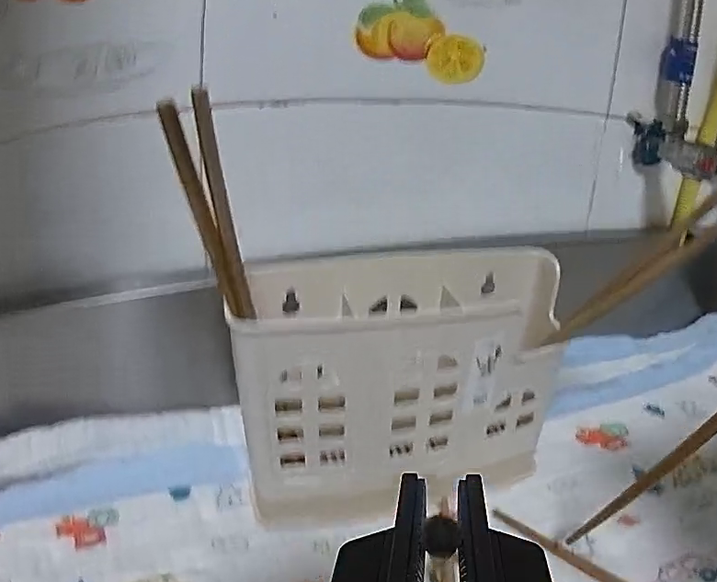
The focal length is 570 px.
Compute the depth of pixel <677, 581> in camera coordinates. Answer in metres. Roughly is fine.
That's 0.27 m.
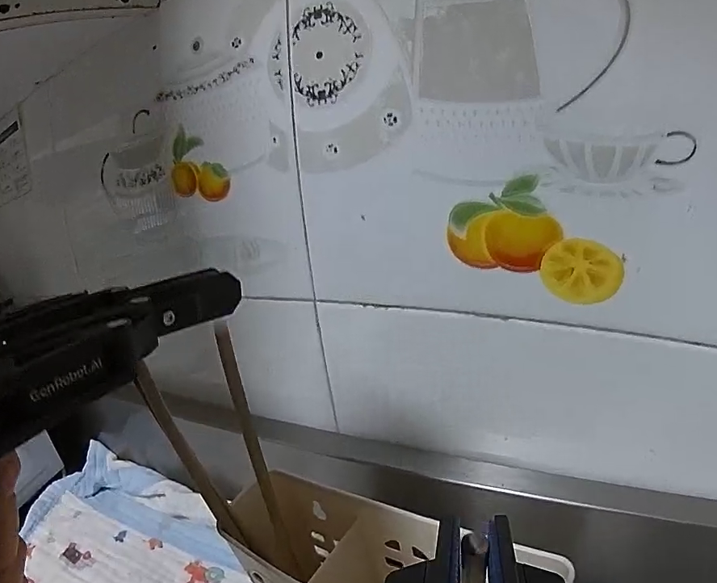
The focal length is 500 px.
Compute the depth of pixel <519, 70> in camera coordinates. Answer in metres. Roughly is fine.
That's 0.23 m.
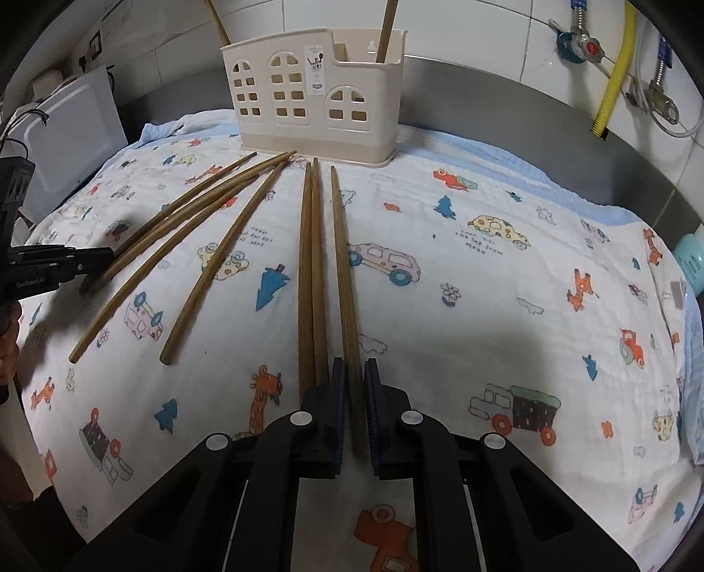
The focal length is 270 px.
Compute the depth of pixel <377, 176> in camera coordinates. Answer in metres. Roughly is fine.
That's 0.24 m.
